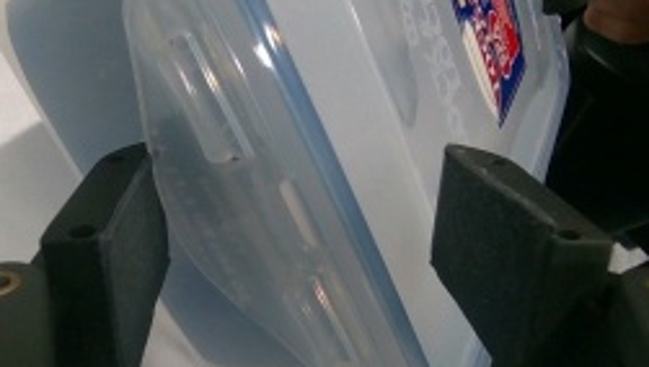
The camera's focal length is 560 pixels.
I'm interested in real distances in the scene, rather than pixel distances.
**Question:** Estimate the distance that separates the point at x=539, y=311 and the point at x=177, y=86. Roughly is fine.
**Answer:** Approx. 67 millimetres.

**Question:** Looking at this photo, would you say the point at x=177, y=86 is nearer to the camera than the point at x=526, y=99?
**Answer:** Yes.

**Question:** From this vantage point, how far off is the point at x=177, y=115? Roughly is fine.
**Answer:** Approx. 99 millimetres.

**Question:** How far from the point at x=515, y=308 is the point at x=241, y=174? Roughly is fine.
**Answer:** Approx. 50 millimetres.

**Question:** how far away is the point at x=177, y=115 from the point at x=526, y=99
Roughly is fine.
**Answer:** Approx. 175 millimetres.

